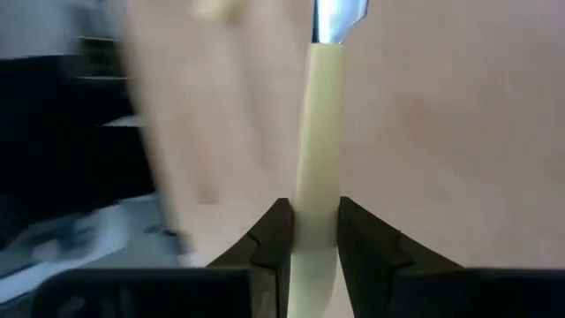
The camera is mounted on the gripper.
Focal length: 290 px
- which one is more distant point 277,101 or point 408,138
- point 277,101
- What distance separates point 314,115 from the camera?
- 9.5cm
- how far away is point 433,258 from the camera in this shot
- 6.1cm
- Please identify which of point 294,70 and point 183,34 is nearest the camera.
- point 294,70
- What distance is point 422,79 from the camera at?
- 15.0cm
- Q: distance between point 422,79 and point 408,138?
- 3.3cm
